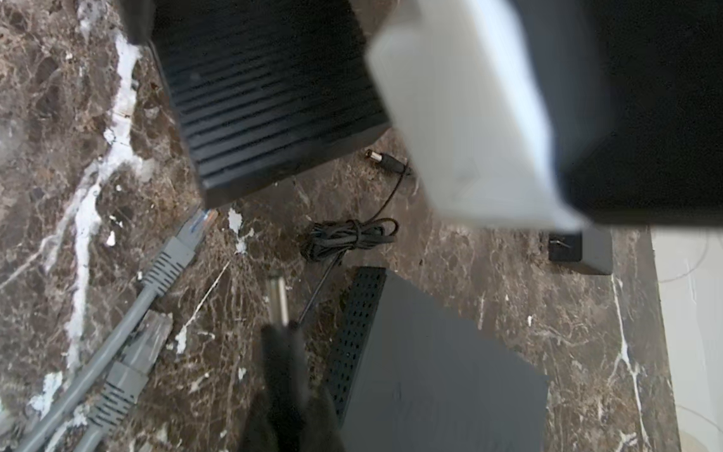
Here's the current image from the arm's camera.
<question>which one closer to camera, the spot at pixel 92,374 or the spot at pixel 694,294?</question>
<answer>the spot at pixel 92,374</answer>
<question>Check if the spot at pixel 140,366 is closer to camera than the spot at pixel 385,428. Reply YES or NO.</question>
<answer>YES</answer>
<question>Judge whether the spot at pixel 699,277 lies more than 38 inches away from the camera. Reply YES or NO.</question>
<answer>NO</answer>
